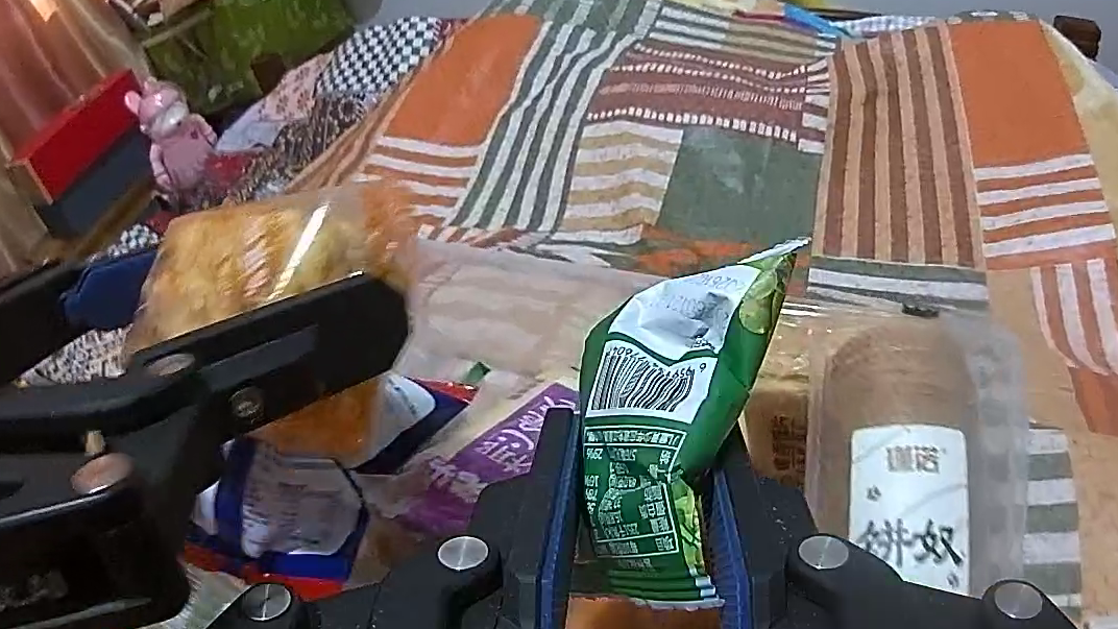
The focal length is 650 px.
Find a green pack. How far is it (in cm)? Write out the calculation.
Position in the image: (672, 363)
Edge pixels: (622, 595), (700, 275)
Span in the image = √((700 - 622)² + (595 - 275)²) = 329 px
True span ≈ 5.8 cm
Depth = focal length × true span / span in the image = 650 × 5.8 / 329 = 11.5 cm
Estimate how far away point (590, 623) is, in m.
0.139
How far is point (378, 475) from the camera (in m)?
0.175
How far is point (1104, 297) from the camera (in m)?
0.332
